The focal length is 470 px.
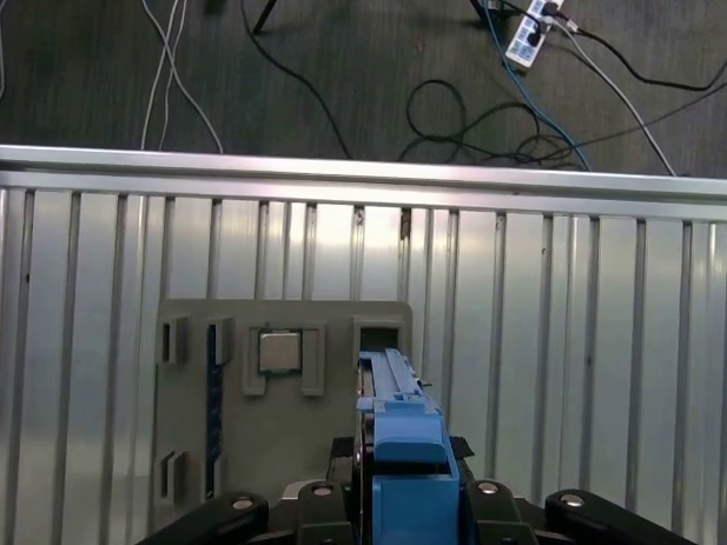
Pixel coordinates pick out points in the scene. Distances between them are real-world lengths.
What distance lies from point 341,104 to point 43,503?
1.102m

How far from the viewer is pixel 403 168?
15.55 inches

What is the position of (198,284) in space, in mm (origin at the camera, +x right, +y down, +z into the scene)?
(-138, 10, 393)

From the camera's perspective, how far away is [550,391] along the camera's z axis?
38.9 centimetres

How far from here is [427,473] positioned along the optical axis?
0.119 m

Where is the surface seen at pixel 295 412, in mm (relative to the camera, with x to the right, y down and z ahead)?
(-55, 114, 379)

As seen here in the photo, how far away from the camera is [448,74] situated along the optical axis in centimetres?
125.6

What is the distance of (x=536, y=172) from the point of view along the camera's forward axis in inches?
15.53

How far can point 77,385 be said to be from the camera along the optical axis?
0.389 metres

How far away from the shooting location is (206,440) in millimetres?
361

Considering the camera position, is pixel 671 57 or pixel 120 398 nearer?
pixel 120 398

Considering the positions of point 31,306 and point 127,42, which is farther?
point 127,42

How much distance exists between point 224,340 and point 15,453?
0.210 metres

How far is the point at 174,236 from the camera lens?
394 millimetres

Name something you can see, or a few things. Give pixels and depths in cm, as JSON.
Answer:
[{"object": "tray", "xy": [288, 439], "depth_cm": 37.8}, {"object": "dark floor", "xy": [85, 73], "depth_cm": 126.7}, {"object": "white power strip", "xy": [523, 47], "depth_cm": 123.8}]

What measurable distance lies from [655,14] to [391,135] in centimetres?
80.3

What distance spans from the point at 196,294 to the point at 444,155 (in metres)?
0.988
